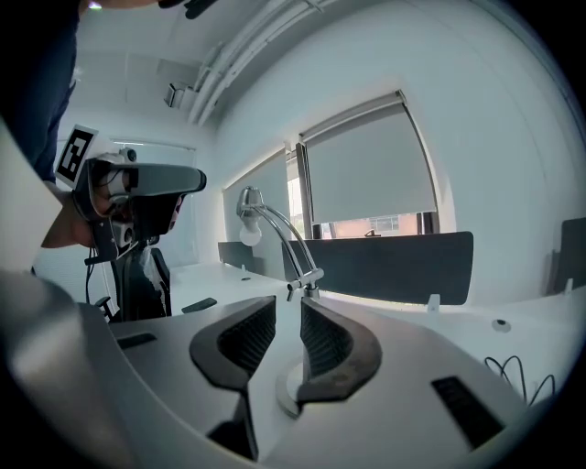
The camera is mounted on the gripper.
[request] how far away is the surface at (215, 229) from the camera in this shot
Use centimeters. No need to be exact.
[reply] Close to 175 cm.
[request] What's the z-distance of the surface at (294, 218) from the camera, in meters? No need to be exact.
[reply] The depth is 1.04 m.
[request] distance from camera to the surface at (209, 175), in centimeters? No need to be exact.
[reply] It's 169 cm away.
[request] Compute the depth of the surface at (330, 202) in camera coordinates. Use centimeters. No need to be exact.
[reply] Close to 83 cm.
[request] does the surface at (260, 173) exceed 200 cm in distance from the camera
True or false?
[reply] false
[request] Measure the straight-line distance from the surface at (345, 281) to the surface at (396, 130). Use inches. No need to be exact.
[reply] About 32 in.
